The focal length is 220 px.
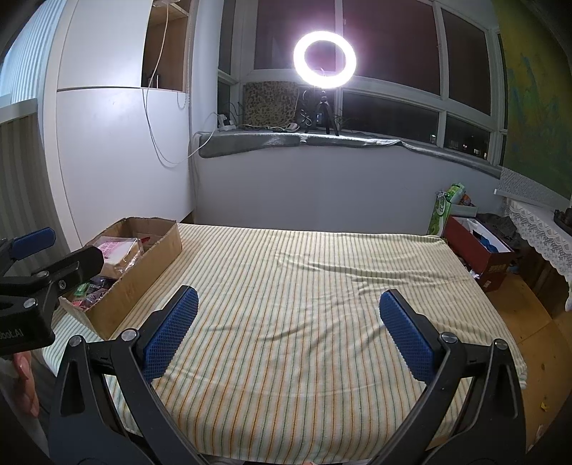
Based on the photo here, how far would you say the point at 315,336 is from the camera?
245mm

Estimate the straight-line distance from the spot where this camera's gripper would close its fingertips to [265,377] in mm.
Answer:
141

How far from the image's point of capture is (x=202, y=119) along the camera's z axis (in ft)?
2.84

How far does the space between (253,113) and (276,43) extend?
1.919ft

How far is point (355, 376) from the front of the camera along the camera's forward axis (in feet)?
0.63

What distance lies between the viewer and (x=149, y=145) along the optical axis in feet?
1.84

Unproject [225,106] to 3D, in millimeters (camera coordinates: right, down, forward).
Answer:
(-400, -783, 1250)

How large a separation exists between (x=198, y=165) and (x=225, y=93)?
711mm

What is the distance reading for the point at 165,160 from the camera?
662mm

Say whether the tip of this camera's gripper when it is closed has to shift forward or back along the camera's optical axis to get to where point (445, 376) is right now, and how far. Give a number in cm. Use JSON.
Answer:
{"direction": "back", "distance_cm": 8.7}

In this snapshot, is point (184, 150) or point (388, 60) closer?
point (184, 150)

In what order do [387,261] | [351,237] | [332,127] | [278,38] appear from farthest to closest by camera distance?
[278,38] > [332,127] > [351,237] > [387,261]

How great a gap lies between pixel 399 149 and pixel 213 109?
2.940 feet

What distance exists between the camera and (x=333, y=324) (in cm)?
26.1

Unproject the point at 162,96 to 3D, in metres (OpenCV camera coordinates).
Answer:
(-0.418, -0.440, 0.559)

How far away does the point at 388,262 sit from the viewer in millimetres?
381

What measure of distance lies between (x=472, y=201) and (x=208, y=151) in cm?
125.8

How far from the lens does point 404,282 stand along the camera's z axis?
32.9 cm

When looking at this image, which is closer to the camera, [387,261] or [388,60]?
[387,261]

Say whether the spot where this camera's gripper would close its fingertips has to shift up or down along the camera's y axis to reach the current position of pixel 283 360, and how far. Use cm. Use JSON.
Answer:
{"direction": "down", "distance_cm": 11.3}

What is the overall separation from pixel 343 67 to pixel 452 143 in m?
1.28

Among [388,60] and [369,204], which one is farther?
[388,60]

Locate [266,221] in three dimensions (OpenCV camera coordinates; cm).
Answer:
(-8.7, -2.3, 94.4)

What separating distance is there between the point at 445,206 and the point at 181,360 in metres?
1.01

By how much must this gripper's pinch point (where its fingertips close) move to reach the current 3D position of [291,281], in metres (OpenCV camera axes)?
(0.006, 0.049, 0.212)

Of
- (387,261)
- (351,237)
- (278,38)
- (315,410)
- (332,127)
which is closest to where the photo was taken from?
(315,410)

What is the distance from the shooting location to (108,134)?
0.38m
